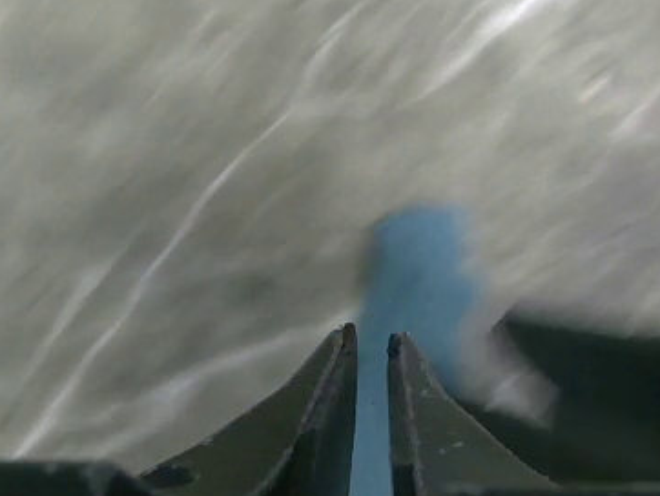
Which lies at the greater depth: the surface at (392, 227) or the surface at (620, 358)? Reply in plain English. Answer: It would be the surface at (392, 227).
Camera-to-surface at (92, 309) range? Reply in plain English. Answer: Estimated at 20.2 cm.
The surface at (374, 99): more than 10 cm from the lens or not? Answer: yes
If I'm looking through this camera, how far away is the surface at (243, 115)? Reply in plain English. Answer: I'd estimate 20.8 cm.
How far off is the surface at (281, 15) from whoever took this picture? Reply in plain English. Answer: I'd estimate 20.5 cm.
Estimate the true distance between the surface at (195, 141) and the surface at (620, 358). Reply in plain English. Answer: About 14.0 cm.
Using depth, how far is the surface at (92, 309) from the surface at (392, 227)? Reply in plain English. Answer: About 9.7 cm apart.
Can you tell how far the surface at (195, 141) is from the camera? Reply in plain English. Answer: About 20.4 cm.
